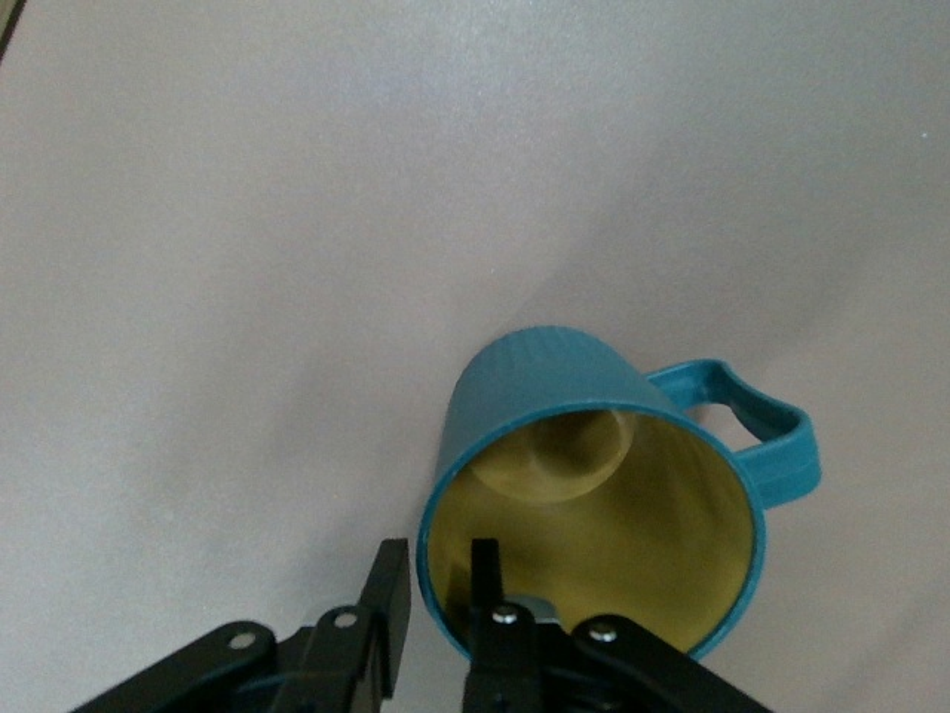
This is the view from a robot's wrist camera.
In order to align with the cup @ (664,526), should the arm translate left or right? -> Right
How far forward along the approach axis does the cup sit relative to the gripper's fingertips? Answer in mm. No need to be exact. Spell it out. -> Eight millimetres
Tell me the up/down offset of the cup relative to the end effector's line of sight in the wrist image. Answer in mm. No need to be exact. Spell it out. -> Up nine millimetres
